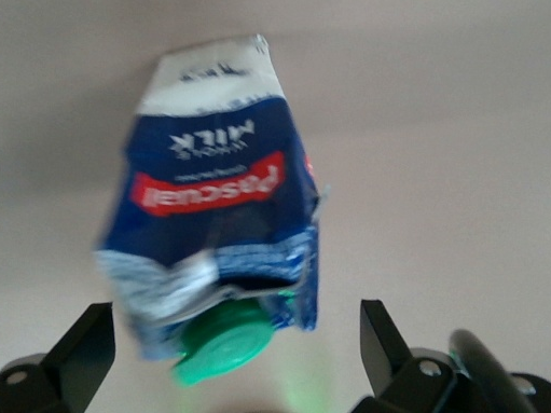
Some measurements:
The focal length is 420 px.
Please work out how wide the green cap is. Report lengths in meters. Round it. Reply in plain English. Looks like 0.03 m.
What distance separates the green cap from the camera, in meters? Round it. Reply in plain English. The depth is 0.13 m.
